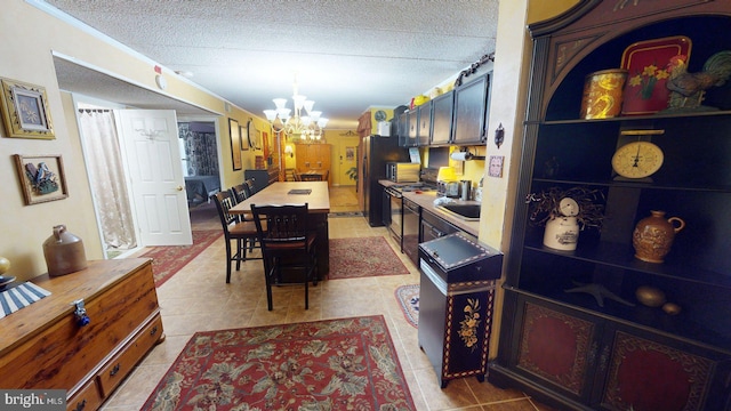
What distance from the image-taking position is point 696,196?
3.96ft

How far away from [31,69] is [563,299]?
3.48m

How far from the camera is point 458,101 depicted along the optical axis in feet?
9.16

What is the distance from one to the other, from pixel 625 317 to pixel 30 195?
337 centimetres

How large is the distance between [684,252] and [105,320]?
3061 mm

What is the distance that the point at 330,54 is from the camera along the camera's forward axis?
272 centimetres

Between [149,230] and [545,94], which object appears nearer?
[545,94]

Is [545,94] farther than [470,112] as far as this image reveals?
No

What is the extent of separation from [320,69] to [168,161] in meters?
2.53

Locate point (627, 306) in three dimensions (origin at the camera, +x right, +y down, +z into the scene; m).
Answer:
(1.33, 0.51, 1.32)

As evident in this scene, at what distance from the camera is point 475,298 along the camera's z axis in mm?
1499

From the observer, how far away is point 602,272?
1500 mm

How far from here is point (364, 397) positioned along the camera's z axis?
1527 millimetres

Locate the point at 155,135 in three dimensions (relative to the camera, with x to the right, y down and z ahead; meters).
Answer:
(-2.93, -0.98, 3.62)

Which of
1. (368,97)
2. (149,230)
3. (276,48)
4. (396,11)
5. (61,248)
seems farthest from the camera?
(368,97)

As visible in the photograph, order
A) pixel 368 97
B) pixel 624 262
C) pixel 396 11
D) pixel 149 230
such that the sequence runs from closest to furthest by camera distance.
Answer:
pixel 624 262 → pixel 396 11 → pixel 149 230 → pixel 368 97

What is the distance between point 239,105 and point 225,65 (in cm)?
278

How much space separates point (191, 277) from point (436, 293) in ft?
9.18

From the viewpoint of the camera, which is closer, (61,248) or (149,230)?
(61,248)

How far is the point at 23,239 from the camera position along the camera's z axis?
1.57 m

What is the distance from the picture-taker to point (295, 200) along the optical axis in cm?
318

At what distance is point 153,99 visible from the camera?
3496 mm

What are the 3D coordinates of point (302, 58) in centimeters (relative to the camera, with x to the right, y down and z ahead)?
(-70, -161, 284)
